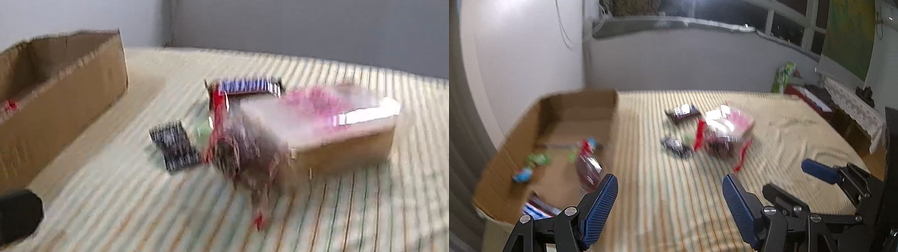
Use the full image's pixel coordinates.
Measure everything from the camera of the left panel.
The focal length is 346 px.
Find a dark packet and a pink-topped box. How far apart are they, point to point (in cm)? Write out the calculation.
Dark packet: at (175, 146), depth ≈ 24.6 cm
Pink-topped box: at (320, 126), depth ≈ 22.1 cm
Difference across the image ≈ 10.2 cm
Depth difference = 24.6 - 22.1 = 2.5 cm
Total distance = sqrt(difference across the image^2 + depth difference^2) = sqrt(10.2^2 + 2.5^2) = 10.5 cm
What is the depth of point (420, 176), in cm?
23.5
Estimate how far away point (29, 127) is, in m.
0.202
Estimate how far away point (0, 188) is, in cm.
18.6
